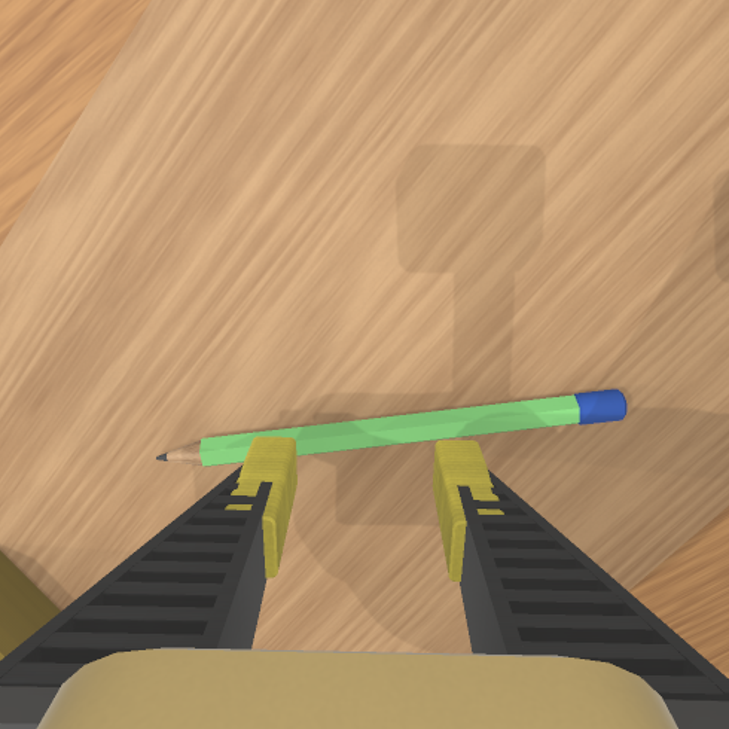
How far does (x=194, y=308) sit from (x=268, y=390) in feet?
0.10

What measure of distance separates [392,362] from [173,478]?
0.08 meters

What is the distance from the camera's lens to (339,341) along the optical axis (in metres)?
0.16

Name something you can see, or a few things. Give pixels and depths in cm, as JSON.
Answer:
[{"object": "pencil", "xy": [415, 427], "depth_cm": 16.1}]

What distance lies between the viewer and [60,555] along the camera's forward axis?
183mm

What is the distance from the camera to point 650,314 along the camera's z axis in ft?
0.53

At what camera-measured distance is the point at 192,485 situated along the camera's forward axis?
0.17 meters

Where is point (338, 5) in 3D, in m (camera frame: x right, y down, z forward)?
(-0.006, -0.084, 0.134)

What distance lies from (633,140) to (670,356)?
0.200ft

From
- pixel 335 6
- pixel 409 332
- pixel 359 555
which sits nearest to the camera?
pixel 335 6

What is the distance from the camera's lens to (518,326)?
161mm

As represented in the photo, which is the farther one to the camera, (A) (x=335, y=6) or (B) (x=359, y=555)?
(B) (x=359, y=555)

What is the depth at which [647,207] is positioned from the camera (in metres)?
0.15

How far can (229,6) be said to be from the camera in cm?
13.4

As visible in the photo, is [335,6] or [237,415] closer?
[335,6]

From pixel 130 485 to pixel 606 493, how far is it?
0.15 m

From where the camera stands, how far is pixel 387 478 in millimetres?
176

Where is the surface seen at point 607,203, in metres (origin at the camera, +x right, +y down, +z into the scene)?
(0.064, -0.042, 0.150)
